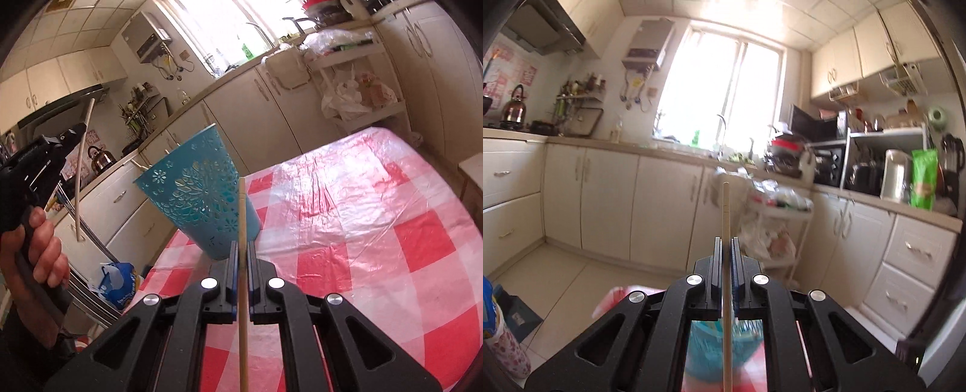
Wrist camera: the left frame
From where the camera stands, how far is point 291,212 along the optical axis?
10.23 inches

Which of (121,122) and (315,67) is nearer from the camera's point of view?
(315,67)

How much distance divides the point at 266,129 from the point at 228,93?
0.304 meters

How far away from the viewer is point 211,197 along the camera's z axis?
207mm

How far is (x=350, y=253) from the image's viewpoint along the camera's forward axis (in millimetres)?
155

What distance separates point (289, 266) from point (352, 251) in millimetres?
69

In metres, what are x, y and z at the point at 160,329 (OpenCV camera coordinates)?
(-0.032, 0.050, 0.055)

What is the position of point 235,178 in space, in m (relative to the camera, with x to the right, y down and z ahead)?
(-0.008, -0.030, 0.235)

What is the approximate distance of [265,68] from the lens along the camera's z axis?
0.785 metres

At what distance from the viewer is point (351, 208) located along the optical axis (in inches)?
7.76

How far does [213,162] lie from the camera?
0.202 m

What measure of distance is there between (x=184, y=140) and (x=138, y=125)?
35.08 inches

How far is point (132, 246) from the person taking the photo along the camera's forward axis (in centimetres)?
111.3

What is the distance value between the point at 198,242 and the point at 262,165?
98.5 centimetres

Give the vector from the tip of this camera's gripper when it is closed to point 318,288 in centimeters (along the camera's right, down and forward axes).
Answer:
(6.8, 4.3, 1.7)

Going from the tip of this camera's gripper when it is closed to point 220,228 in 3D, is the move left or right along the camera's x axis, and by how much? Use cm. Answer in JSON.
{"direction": "left", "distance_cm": 2.9}

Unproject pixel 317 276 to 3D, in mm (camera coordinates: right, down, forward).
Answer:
(72, 71, 158)

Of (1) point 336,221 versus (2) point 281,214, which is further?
(2) point 281,214

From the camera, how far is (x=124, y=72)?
1.378 metres

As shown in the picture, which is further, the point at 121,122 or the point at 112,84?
the point at 121,122

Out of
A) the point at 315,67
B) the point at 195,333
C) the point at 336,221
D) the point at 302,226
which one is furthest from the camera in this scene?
the point at 315,67

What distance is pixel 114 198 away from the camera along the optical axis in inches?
42.65

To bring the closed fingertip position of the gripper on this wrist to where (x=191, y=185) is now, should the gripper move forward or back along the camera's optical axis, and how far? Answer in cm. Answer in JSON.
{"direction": "forward", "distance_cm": 6.4}

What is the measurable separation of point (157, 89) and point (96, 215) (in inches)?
52.80

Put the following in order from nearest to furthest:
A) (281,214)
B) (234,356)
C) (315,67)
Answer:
(234,356)
(281,214)
(315,67)

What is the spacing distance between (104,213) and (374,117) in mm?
1595

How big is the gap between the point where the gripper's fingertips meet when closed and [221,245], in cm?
11.5
